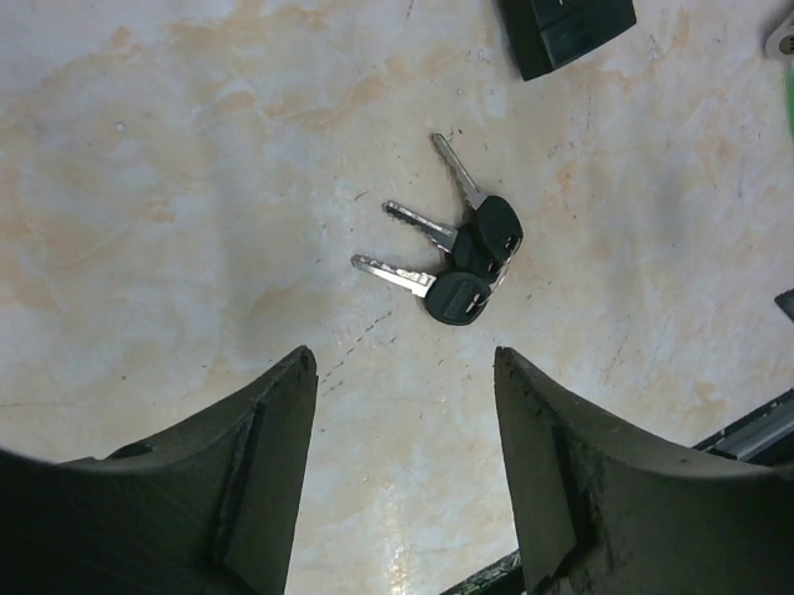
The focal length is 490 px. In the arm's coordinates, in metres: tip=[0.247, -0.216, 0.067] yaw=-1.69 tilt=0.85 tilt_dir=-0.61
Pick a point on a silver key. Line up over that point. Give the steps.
Silver key: pixel (475, 197)
Spot straight below the gripper: (343, 327)
Gap right in the picture: about 0.063 m
Gap up in the picture: about 0.053 m
Picture right, in the arm's axes = (cos(yaw), sin(yaw)) = (cos(-1.69), sin(-1.69)) = (-0.119, -0.993)
Picture up, in the arm's axes = (-sin(yaw), cos(yaw)) = (0.993, -0.119)
Move = gap right * picture right + gap up * picture up = 0.063 * (-0.119, -0.993) + 0.053 * (0.993, -0.119) = (0.045, -0.069) m
Goal = tip + move = (0.247, -0.216) + (0.045, -0.069) = (0.292, -0.285) m
Distance to move = sqrt(0.045^2 + (-0.069)^2) = 0.082 m
Lined up to begin with (within 0.02 m)? 0.082 >= 0.02, so no
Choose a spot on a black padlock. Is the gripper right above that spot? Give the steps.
Black padlock: pixel (550, 31)
Spot straight below the gripper: (343, 327)
Gap right in the picture: about 0.079 m
Gap up in the picture: about 0.116 m
Picture right, in the arm's axes = (cos(yaw), sin(yaw)) = (cos(-1.69), sin(-1.69)) = (-0.119, -0.993)
Picture up, in the arm's axes = (-sin(yaw), cos(yaw)) = (0.993, -0.119)
Move = gap right * picture right + gap up * picture up = 0.079 * (-0.119, -0.993) + 0.116 * (0.993, -0.119) = (0.106, -0.092) m
Goal = tip + move = (0.247, -0.216) + (0.106, -0.092) = (0.353, -0.308) m
Distance to move = sqrt(0.106^2 + (-0.092)^2) = 0.140 m
Lined up (within 0.02 m)? 0.140 >= 0.02, so no
